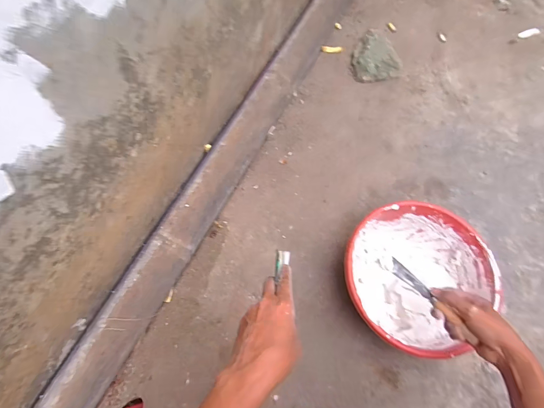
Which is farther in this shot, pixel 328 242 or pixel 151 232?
pixel 328 242

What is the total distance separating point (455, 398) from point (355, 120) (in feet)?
1.932

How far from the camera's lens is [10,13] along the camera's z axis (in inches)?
8.22

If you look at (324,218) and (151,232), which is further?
(324,218)

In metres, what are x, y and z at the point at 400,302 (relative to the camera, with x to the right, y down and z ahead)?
(0.239, 0.184, 0.643)

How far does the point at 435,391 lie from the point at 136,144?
66.5 centimetres

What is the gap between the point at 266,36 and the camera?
674 mm

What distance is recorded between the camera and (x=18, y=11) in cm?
21.2

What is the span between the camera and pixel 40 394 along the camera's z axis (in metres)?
0.517

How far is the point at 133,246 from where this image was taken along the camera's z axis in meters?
0.579

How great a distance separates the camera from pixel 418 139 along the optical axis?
2.608 feet

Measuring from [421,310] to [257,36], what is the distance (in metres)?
0.601

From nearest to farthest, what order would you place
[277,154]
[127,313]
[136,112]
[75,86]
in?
1. [75,86]
2. [136,112]
3. [127,313]
4. [277,154]

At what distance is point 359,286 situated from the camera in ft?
2.165

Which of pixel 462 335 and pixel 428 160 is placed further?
pixel 428 160

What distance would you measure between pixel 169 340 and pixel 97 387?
0.135 meters

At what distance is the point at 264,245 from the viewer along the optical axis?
68.3 cm

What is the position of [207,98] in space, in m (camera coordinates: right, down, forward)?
(-0.113, -0.184, 0.556)

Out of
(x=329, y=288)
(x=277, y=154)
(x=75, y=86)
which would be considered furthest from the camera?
(x=277, y=154)

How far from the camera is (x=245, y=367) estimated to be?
1.039 feet

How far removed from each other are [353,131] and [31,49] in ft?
2.187

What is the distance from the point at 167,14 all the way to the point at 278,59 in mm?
431

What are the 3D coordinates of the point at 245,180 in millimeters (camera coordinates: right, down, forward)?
(-61, -54, 727)
